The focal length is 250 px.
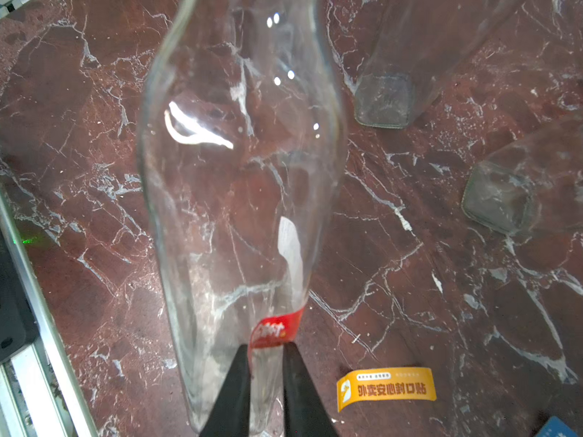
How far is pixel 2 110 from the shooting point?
0.744 ft

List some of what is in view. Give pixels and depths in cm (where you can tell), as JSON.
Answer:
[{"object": "orange strip", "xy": [385, 387], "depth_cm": 20.3}, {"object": "clear glass bottle", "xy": [241, 169]}, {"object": "red label", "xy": [276, 327]}]

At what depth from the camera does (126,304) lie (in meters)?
0.203

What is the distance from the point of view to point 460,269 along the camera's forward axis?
22.1 cm

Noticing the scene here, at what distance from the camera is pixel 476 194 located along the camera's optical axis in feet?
0.760

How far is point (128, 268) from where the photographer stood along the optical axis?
0.208 meters

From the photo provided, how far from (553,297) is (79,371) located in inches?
15.55

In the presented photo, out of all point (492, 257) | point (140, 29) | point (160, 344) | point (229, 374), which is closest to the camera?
point (229, 374)

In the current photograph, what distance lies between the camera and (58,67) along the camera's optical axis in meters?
0.237

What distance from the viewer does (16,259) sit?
203 mm

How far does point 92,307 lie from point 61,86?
0.715ft

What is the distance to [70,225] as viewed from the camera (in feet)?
0.695

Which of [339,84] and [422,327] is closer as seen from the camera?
[422,327]

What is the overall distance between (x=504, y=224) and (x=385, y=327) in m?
0.131

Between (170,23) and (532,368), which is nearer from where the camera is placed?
(532,368)

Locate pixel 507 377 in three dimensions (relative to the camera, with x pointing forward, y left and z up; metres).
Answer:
(0.209, -0.163, -0.114)

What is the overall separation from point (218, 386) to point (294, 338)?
7.2 cm

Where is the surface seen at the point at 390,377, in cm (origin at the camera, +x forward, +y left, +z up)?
(20.4, -7.6, -11.6)
